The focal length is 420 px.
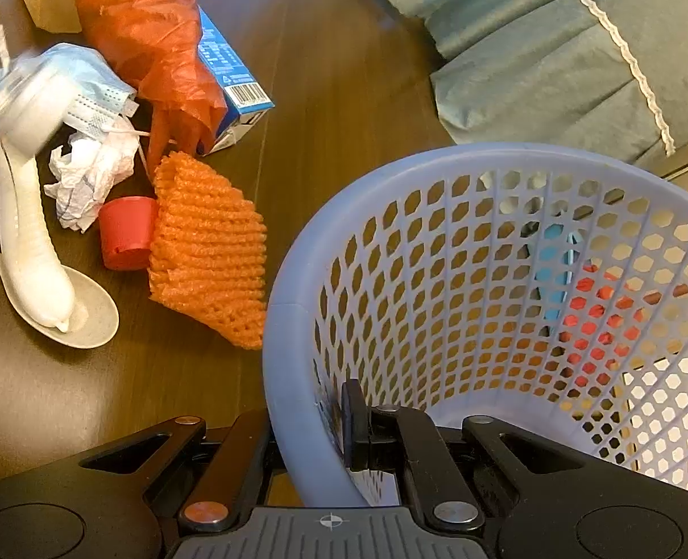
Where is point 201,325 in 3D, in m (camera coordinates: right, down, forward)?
(-0.084, 0.027, 0.235)

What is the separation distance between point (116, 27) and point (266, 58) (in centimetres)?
22.4

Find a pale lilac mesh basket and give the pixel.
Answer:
(530, 292)

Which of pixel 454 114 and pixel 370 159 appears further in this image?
pixel 454 114

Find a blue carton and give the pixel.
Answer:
(232, 87)

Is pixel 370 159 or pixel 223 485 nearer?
pixel 223 485

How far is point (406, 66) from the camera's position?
713 mm

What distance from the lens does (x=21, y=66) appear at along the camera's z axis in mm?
151

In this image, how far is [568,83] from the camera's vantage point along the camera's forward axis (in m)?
0.63

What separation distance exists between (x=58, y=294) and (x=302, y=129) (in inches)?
11.41

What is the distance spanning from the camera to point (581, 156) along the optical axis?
162 millimetres

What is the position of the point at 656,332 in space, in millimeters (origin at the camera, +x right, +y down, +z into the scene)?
(181, 30, 190)

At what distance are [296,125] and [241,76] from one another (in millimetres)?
119

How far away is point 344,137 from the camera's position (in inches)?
17.56

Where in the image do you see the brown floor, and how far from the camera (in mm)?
[360, 82], 533 mm

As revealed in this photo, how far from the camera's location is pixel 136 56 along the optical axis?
0.668 feet

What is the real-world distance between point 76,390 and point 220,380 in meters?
0.09

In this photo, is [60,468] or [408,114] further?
[408,114]

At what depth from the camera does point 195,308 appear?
20.0cm

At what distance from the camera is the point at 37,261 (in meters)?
0.16
